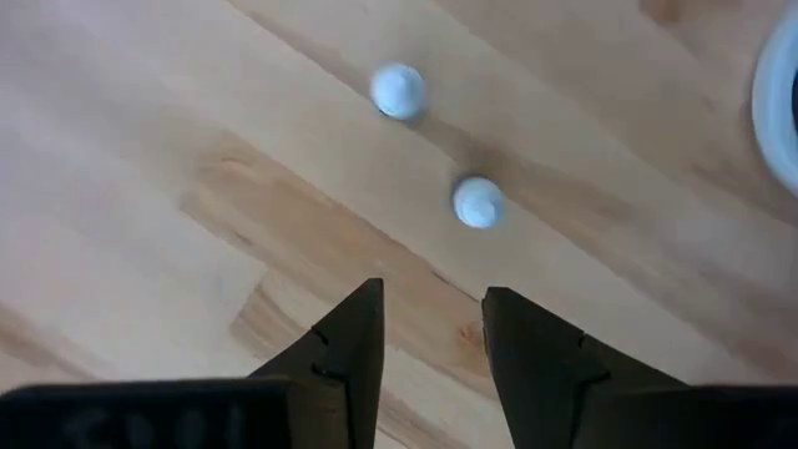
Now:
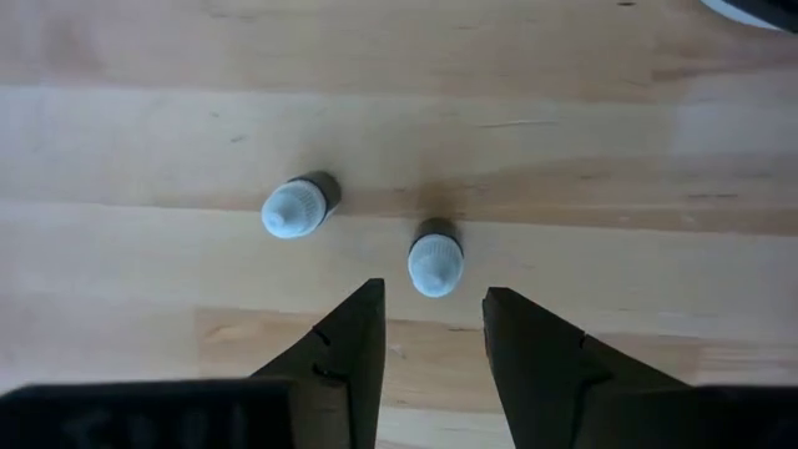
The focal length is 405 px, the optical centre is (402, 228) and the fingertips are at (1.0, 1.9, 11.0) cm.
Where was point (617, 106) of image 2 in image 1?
[657, 173]
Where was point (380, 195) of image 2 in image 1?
[447, 131]
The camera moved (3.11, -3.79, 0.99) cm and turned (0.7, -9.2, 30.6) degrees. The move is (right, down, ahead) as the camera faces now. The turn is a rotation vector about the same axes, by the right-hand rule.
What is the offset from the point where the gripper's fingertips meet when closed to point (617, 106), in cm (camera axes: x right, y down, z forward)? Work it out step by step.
Same point in image 1: (657, 173)
Lens distortion: small
With the camera's turn undone = (657, 173) rotated by (-0.7, 9.2, -30.6) degrees = (681, 18)
Disparity in y = 18 - 106 = -88 px
Pixels from centre = 18 - 228 = -210 px
Depth = (focal length * move down - pixels from centre * move ahead) / disparity = (405 * (-3.79) - (-210) * 0.99) / (-88) = (-1534.95 - (-207.9)) / (-88) = -1327.05 / (-88) = 15.1 cm
Right of the camera: about 8.2 cm
Down from the camera: about -4.6 cm
From the fingertips = (right, down, depth) - fingertips = (8.2, -4.6, 15.1) - (1.0, 1.9, 11.0) = (7.2, -6.5, 4.1) cm
Between the fingers? no
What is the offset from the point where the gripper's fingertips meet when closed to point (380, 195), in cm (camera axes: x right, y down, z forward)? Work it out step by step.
Same point in image 1: (447, 131)
Lens distortion: small
With the camera's turn undone = (447, 131) rotated by (-0.7, 9.2, -30.6) degrees = (455, 107)
Disparity in y = 107 - 195 = -88 px
Pixels from centre = 107 - 228 = -121 px
Depth = (focal length * move down - pixels from centre * move ahead) / disparity = (405 * (-3.79) - (-121) * 0.99) / (-88) = (-1534.95 - (-119.79)) / (-88) = -1415.16 / (-88) = 16.1 cm
Right of the camera = (x - centre x) * depth / focal length = (380 - 402) * 16.1 / 405 = -0.9 cm
Down from the camera = (y - centre y) * depth / focal length = (195 - 228) * 16.1 / 405 = -1.3 cm
From the fingertips = (right, down, depth) - fingertips = (-0.9, -1.3, 16.1) - (1.0, 1.9, 11.0) = (-1.9, -3.2, 5.1) cm
Between the fingers? no
